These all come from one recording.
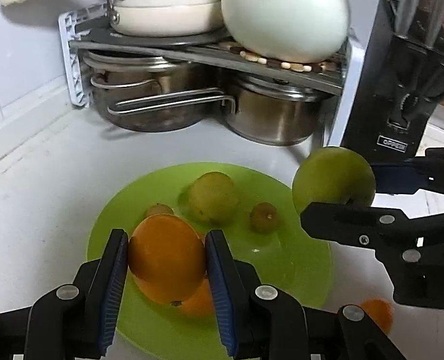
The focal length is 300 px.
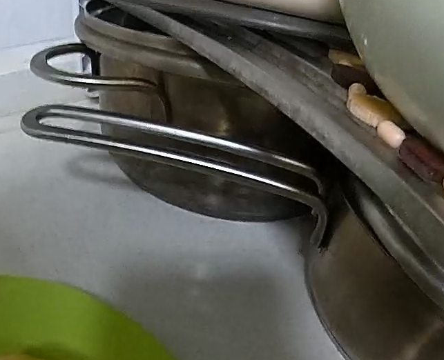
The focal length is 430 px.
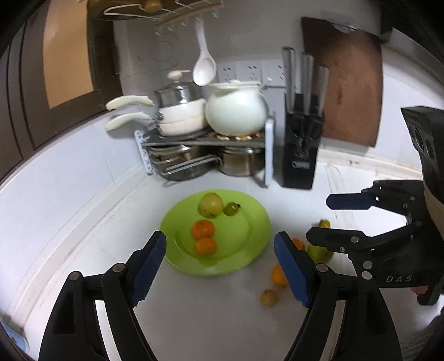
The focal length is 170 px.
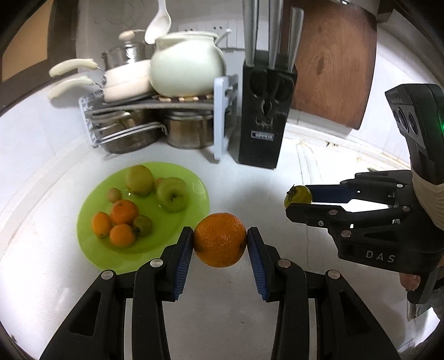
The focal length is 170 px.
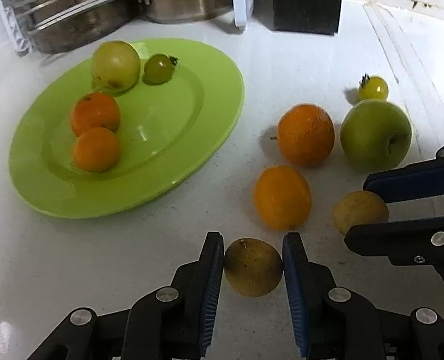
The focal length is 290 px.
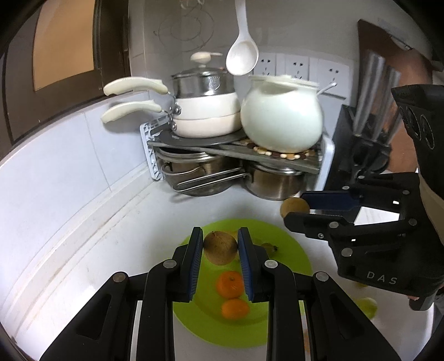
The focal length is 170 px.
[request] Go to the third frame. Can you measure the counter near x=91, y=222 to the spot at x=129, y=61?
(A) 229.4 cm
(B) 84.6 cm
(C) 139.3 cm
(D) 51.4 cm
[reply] (D)
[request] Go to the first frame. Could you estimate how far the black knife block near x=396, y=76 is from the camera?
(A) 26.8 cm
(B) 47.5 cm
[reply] (A)
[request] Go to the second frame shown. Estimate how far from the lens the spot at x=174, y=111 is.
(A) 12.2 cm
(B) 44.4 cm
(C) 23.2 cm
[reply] (C)
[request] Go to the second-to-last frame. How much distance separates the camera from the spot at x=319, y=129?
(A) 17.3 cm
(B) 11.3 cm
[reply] (A)
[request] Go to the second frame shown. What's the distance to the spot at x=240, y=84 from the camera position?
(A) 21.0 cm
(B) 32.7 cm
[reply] (A)
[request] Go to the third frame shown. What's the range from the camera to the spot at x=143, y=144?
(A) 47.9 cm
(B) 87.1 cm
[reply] (A)
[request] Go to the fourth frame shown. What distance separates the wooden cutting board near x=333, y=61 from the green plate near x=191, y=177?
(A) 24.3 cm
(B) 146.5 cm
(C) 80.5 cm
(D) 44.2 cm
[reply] (D)
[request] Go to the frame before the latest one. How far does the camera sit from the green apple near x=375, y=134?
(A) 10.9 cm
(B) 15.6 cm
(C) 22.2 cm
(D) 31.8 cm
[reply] (B)
